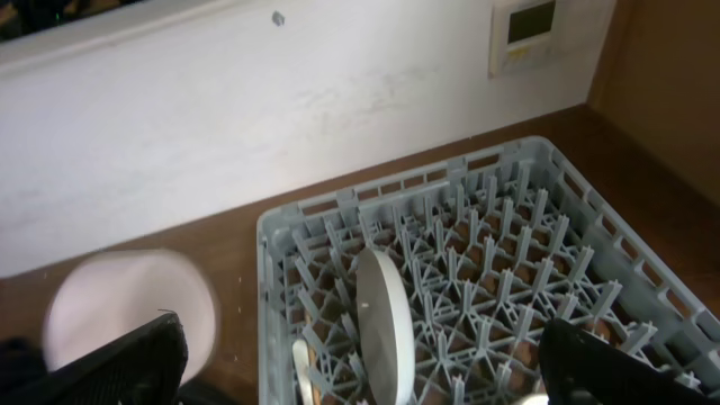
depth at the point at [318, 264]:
61 cm
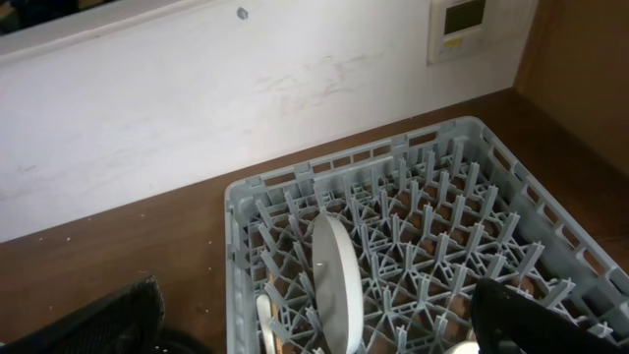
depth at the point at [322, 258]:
46 cm
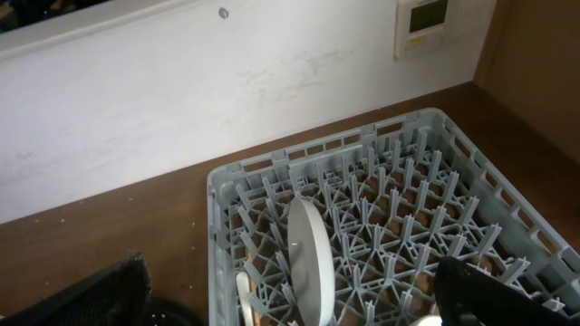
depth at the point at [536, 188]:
56 cm
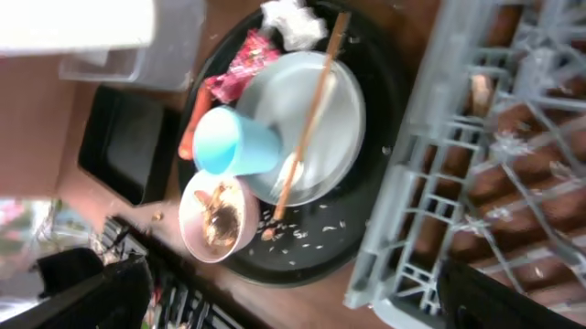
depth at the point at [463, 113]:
26 cm
